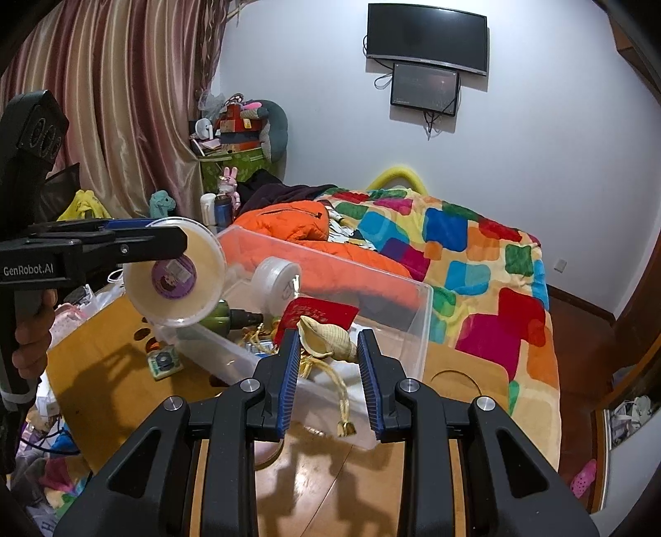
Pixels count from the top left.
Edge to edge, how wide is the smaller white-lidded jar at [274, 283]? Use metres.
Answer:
Just about 0.052 m.
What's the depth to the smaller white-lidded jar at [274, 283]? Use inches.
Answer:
About 10.0 in.
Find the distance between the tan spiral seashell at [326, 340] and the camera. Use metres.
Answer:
Maybe 0.122 m.
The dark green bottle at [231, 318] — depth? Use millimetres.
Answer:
Somewhere near 252 mm.
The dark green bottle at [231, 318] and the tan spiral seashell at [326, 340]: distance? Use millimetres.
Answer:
Around 164 mm.
